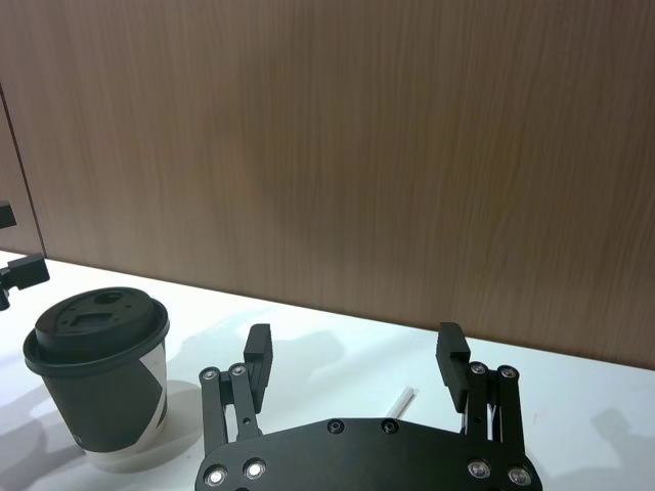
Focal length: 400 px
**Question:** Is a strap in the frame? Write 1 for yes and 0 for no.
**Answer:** 0

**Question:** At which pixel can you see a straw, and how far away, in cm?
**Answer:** (406, 393), 35.5 cm

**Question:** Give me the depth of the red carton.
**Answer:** not in this picture

